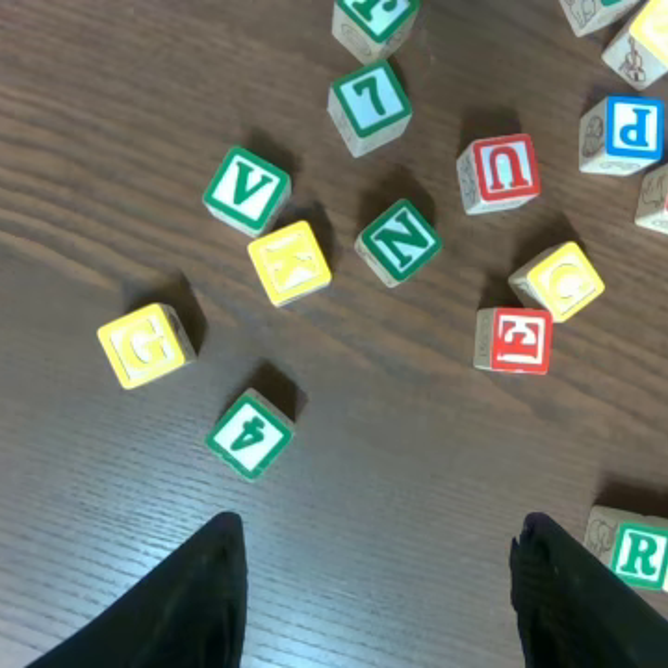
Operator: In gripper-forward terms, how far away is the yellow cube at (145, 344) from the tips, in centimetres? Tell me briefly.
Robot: Still 16.7 cm.
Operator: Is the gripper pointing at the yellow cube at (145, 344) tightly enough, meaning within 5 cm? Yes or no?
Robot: No
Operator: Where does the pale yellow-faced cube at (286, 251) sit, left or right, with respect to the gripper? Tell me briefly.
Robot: Pretty sure it's left.
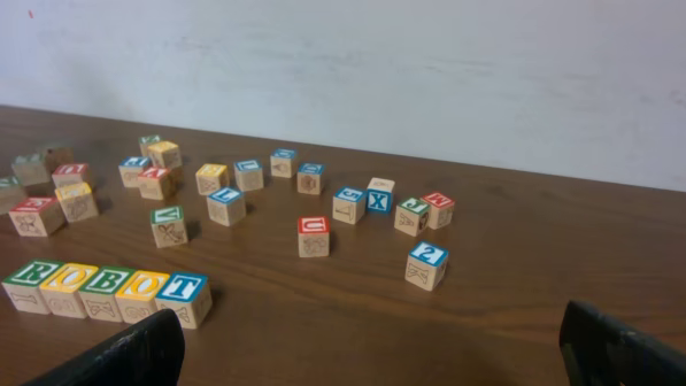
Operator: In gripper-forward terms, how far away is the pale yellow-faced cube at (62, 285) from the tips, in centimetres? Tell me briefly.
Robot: Still 16.3 cm.
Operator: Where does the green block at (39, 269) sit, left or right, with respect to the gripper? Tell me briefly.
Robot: Pretty sure it's left.
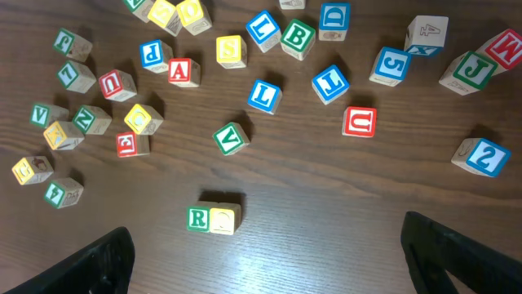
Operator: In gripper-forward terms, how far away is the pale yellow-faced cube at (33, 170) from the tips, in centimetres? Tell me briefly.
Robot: Still 25.1 cm.
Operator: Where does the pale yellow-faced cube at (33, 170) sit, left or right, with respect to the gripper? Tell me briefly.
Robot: Pretty sure it's left.
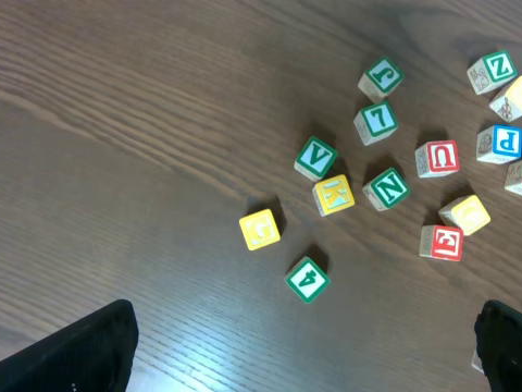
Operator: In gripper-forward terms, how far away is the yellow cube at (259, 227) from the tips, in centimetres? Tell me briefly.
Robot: Still 20.3 cm.
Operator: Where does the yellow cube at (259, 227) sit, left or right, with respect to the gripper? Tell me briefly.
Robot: Pretty sure it's left.
